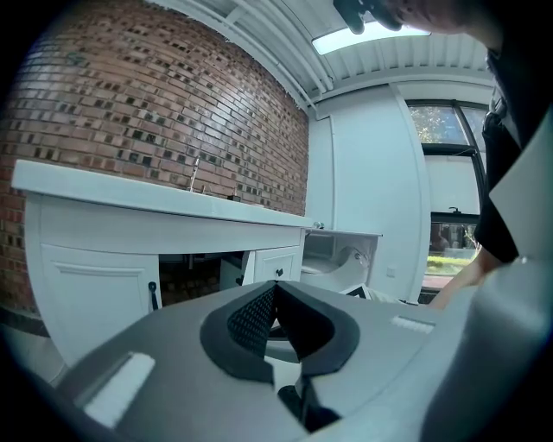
> Which one's nearer, pixel column 314, row 198 or pixel column 174, row 264?
Of pixel column 174, row 264 and pixel column 314, row 198, the one nearer the lens is pixel column 174, row 264.
> Which one's nearer, pixel column 326, row 127 or pixel column 352, row 139?
Of pixel column 352, row 139 and pixel column 326, row 127, the one nearer the lens is pixel column 352, row 139.
> is the camera less than 2 m away from pixel column 257, row 156
Reply YES or NO.
YES
> What depth does the camera see pixel column 375, row 284 at? (Unit: meters)
The camera depth at pixel column 375, row 284 is 1.034 m.
> Distance from pixel column 174, row 264 to pixel column 375, row 284? (Unit: meters)
From pixel column 375, row 284 to pixel column 174, row 264 it is 1.651 m.
> How far are pixel column 314, row 198 and pixel column 257, row 156 from each other? (Unit: meters)
A string stretched from pixel column 314, row 198 to pixel column 257, row 156 would measure 0.915 m.
